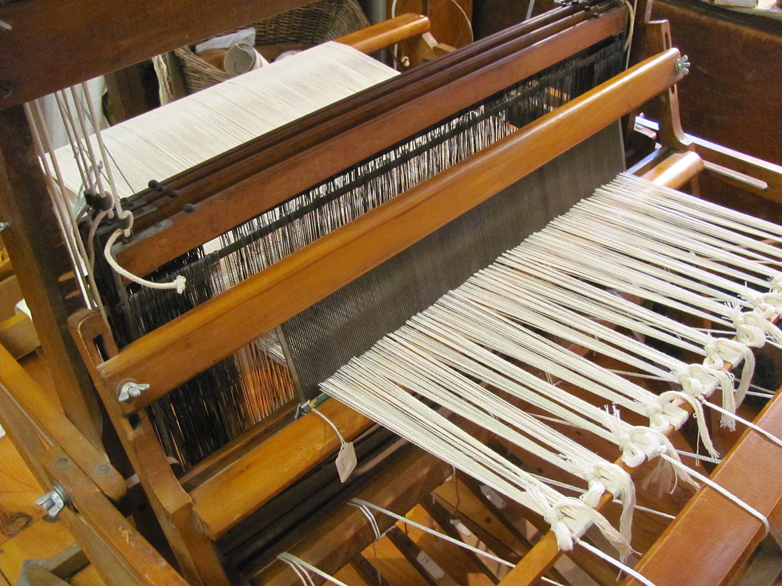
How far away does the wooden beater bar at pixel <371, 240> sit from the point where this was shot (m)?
The depth is 1.57 m.
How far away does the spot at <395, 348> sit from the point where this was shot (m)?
The depth is 1.67 m.
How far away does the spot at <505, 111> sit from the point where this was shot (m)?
The depth is 1.92 m.
